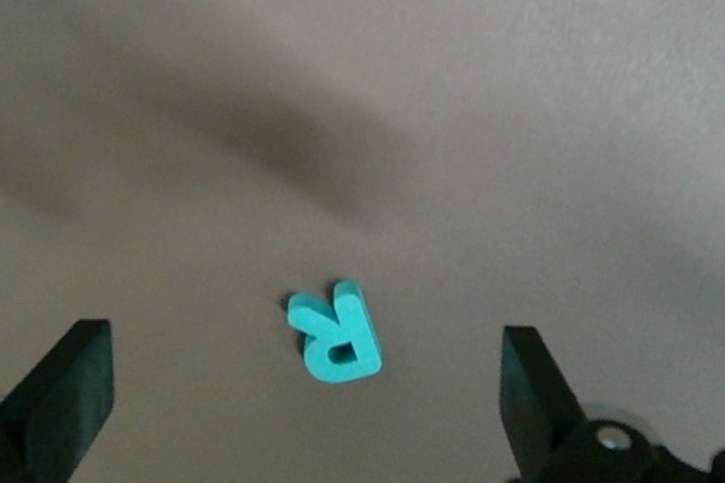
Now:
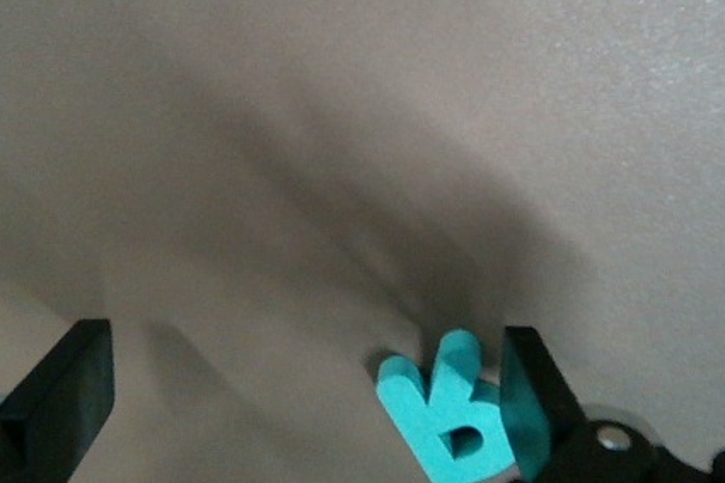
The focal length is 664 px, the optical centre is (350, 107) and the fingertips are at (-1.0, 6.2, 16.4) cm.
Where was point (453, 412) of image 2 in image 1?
[337, 332]
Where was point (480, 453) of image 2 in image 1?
[355, 360]
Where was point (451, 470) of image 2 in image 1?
[331, 370]
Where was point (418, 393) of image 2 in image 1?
[315, 318]
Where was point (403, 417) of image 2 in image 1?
[303, 336]
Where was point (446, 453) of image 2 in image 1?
[328, 359]
